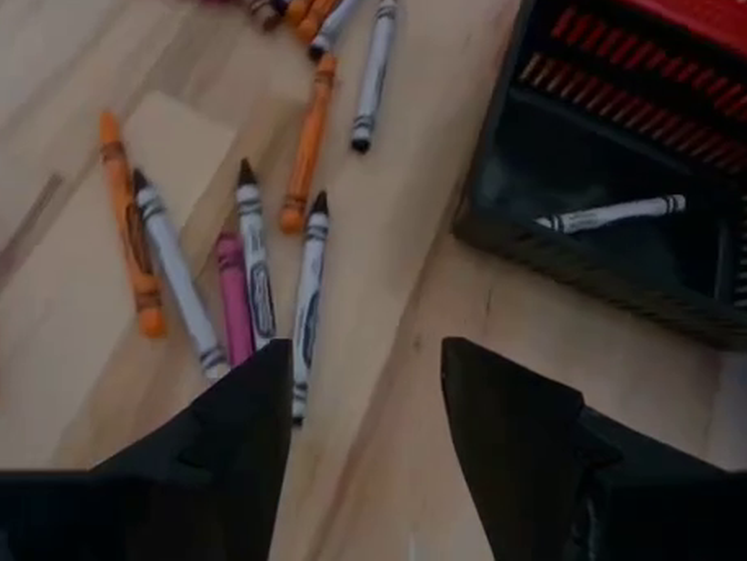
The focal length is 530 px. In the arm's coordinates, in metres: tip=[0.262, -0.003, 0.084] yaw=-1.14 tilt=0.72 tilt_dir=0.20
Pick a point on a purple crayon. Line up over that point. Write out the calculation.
Purple crayon: at (229, 247)
Spot straight below the gripper: (304, 407)
Gap right in the image ≈ -0.031 m
Gap up in the image ≈ 0.057 m
Image right, in the arm's axes = (cos(yaw), sin(yaw)) = (cos(-1.14), sin(-1.14)) = (0.418, -0.909)
Image up, in the arm's axes = (-sin(yaw), cos(yaw)) = (0.909, 0.418)
Move = gap right × image right + gap up × image up = -0.031 × (0.418, -0.909) + 0.057 × (0.909, 0.418) = (0.039, 0.052) m
New position = tip + move = (0.262, -0.003) + (0.039, 0.052) = (0.301, 0.049) m
Length of the move = √(0.039² + 0.052²) = 0.065 m
Lined up already (within 0.02 m)? 0.065 ≥ 0.02, so no
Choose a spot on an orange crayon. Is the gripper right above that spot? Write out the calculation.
Orange crayon: at (113, 151)
Spot straight below the gripper: (304, 407)
Gap right in the image ≈ -0.078 m
Gap up in the image ≈ 0.093 m
Image right, in the arm's axes = (cos(yaw), sin(yaw)) = (cos(-1.14), sin(-1.14)) = (0.418, -0.909)
Image up, in the arm's axes = (-sin(yaw), cos(yaw)) = (0.909, 0.418)
Move = gap right × image right + gap up × image up = -0.078 × (0.418, -0.909) + 0.093 × (0.909, 0.418) = (0.052, 0.110) m
New position = tip + move = (0.262, -0.003) + (0.052, 0.110) = (0.314, 0.107) m
Length of the move = √(0.052² + 0.110²) = 0.122 m
Lined up (within 0.02 m)? 0.122 ≥ 0.02, so no
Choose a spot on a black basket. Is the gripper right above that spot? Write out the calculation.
Black basket: at (639, 113)
Spot straight below the gripper: (304, 407)
Gap right in the image ≈ 0.149 m
Gap up in the image ≈ 0.131 m
Image right, in the arm's axes = (cos(yaw), sin(yaw)) = (cos(-1.14), sin(-1.14)) = (0.418, -0.909)
Image up, in the arm's axes = (-sin(yaw), cos(yaw)) = (0.909, 0.418)
Move = gap right × image right + gap up × image up = 0.149 × (0.418, -0.909) + 0.131 × (0.909, 0.418) = (0.181, -0.081) m
New position = tip + move = (0.262, -0.003) + (0.181, -0.081) = (0.443, -0.084) m
Length of the move = √(0.181² + (-0.081)²) = 0.198 m
Lined up (within 0.02 m)? 0.198 ≥ 0.02, so no
